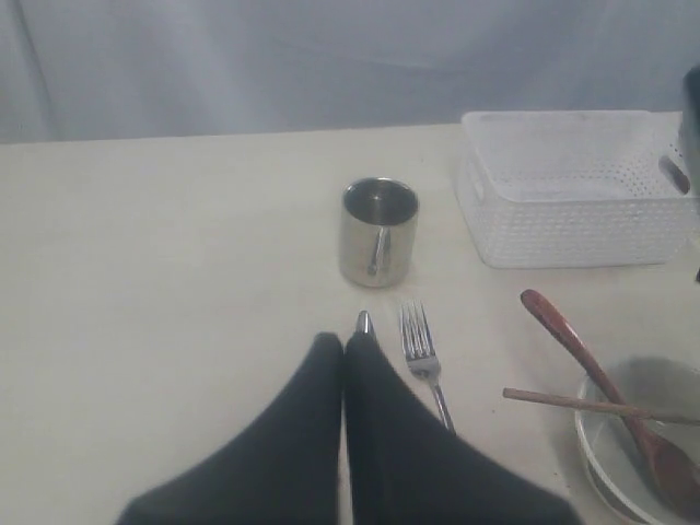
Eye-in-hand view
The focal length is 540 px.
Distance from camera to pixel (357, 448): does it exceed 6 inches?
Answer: no
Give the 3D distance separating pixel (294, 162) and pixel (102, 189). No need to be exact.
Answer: approximately 21 centimetres
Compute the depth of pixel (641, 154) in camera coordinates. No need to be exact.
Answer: approximately 60 centimetres
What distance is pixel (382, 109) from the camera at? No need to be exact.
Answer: approximately 108 centimetres
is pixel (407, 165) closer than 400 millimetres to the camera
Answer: no
